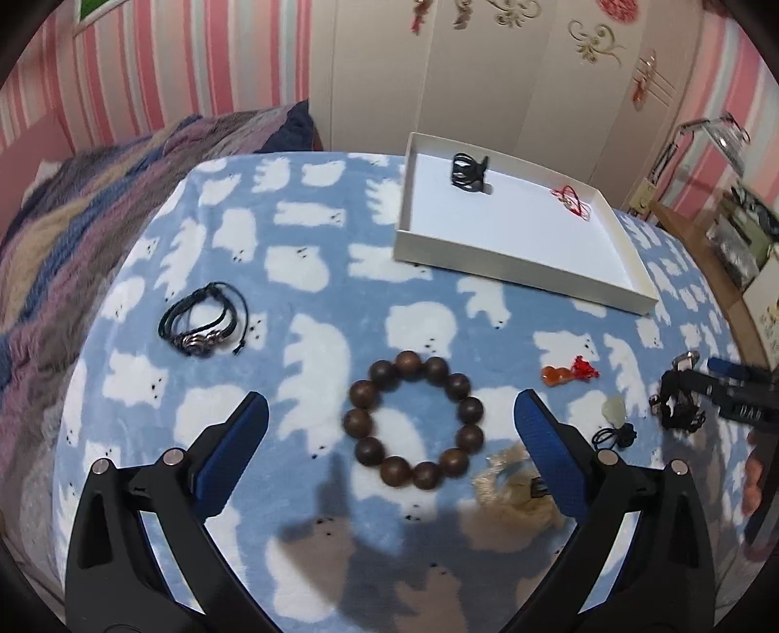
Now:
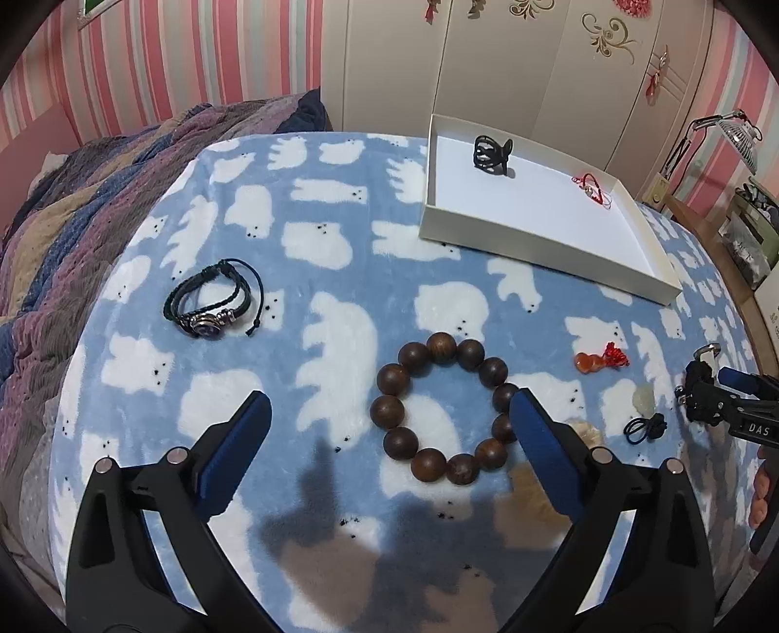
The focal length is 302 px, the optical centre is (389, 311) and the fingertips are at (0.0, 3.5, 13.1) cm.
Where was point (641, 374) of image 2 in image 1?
[613, 385]
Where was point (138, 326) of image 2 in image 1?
[135, 344]
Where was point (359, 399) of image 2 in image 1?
[333, 411]
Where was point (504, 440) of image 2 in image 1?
[466, 450]
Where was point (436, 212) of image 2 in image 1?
[408, 236]
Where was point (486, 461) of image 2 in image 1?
[449, 468]
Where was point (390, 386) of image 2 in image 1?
[360, 401]
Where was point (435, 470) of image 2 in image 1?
[401, 476]
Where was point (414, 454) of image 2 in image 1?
[381, 461]
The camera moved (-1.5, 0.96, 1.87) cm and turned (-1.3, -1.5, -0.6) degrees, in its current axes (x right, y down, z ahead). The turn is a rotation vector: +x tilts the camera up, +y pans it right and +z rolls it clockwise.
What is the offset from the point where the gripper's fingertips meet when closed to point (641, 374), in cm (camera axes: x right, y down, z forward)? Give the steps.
Same point in image 1: (613, 385)
Lens distortion: too large to triangulate
Estimated depth: about 20.5 cm
Right of the camera: about 23.9 cm
Down from the camera: about 6.0 cm
From the fingertips = (right, down, depth) - fingertips = (23.9, 6.0, 20.5) - (0.0, 3.5, 13.1) = (23.9, 2.5, 7.4) cm
Is that point where the fingertips would close? no
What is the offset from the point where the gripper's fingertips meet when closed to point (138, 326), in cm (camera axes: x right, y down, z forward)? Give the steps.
Same point in image 1: (135, 344)
Lens distortion: too large to triangulate
Estimated depth: about 17.7 cm
Right of the camera: about -19.9 cm
Down from the camera: about 1.2 cm
From the fingertips = (right, down, depth) - fingertips = (-19.9, 1.2, 17.7) - (0.0, 3.5, 13.1) = (-19.9, -2.3, 4.6) cm
Is that point where the fingertips would close? no
